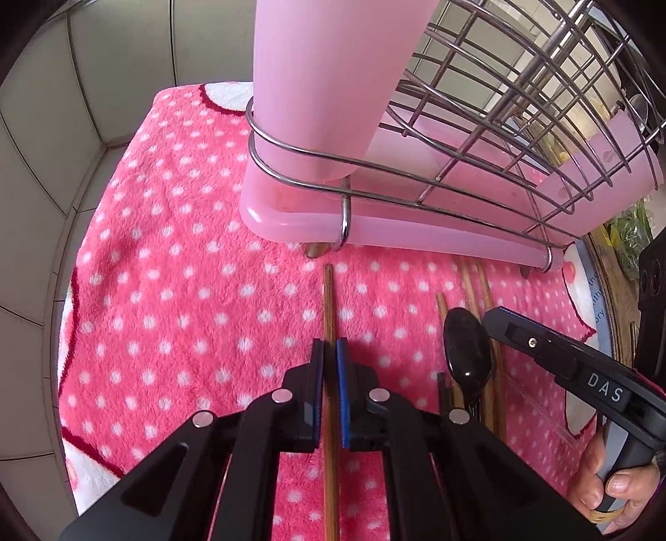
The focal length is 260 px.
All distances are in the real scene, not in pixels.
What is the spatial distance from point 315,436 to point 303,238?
0.085 meters

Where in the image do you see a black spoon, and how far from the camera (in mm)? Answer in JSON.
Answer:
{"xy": [466, 350], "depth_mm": 128}

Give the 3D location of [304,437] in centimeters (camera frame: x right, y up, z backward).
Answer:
(-0.8, -4.7, -6.8)

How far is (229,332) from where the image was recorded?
118 mm

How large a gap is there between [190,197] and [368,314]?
0.422 feet

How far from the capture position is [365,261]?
0.151m

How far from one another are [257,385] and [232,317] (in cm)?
3.6

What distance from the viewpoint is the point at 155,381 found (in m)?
0.098

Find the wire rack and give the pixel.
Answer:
(479, 125)

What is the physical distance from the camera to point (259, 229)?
11.4 cm

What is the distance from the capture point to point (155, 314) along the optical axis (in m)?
0.110

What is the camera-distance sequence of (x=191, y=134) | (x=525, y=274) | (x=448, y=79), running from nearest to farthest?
(x=191, y=134)
(x=525, y=274)
(x=448, y=79)

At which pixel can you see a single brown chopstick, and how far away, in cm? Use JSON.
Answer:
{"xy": [329, 300], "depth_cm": 13.6}

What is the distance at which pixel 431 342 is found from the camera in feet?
0.466

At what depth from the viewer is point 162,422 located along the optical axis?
92 mm

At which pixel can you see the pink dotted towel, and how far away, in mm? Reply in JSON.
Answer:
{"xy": [167, 271], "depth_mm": 120}

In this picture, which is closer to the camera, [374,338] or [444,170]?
[444,170]

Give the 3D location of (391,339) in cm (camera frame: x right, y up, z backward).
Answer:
(3.3, -3.2, -13.7)

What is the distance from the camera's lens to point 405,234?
0.415 ft

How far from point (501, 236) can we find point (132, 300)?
226 millimetres

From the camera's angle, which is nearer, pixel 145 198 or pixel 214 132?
pixel 145 198

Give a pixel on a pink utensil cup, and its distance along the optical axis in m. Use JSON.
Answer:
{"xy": [329, 83], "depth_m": 0.065}

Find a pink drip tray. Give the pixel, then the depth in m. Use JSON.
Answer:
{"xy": [375, 221], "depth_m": 0.121}
